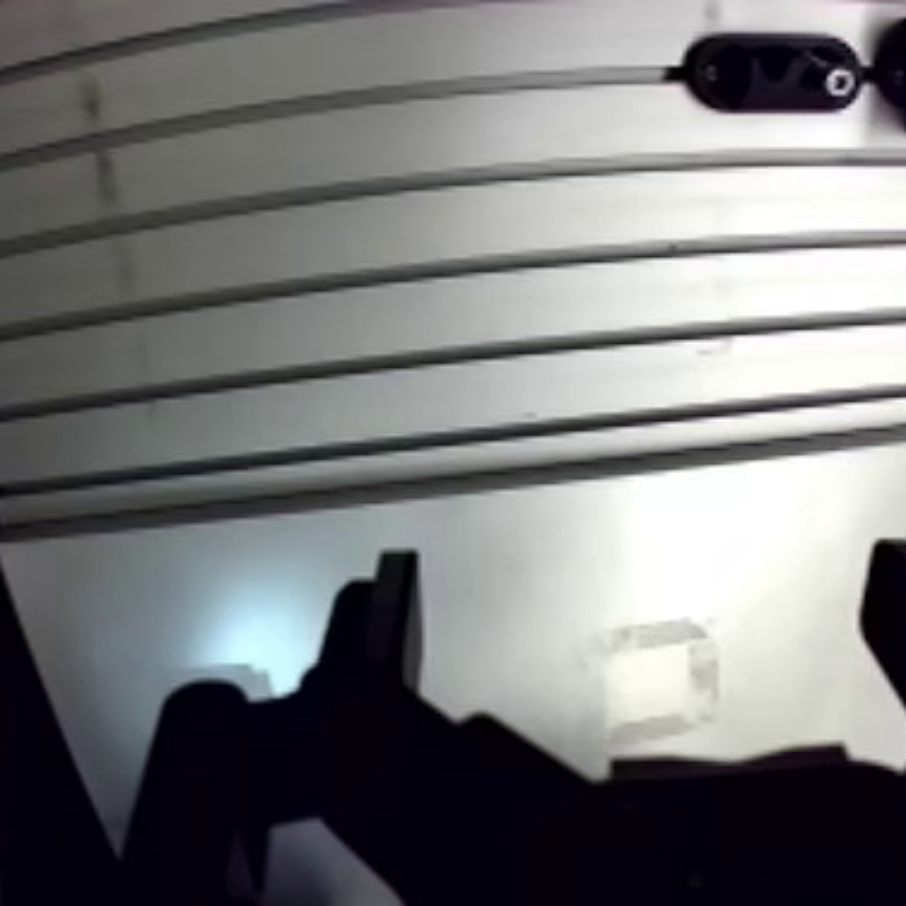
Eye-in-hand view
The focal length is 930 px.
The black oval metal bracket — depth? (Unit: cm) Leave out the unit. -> 45.9
